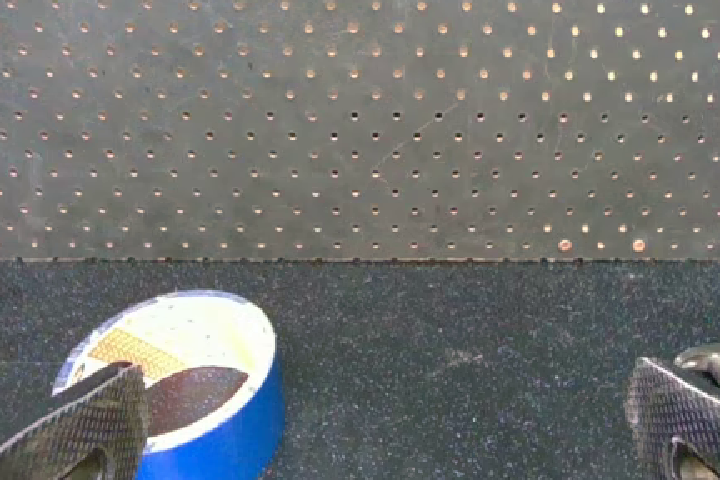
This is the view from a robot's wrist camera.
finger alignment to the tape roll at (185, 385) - 10.9 centimeters to the left, then 14.6 centimeters down
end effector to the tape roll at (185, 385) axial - 13.0 centimeters
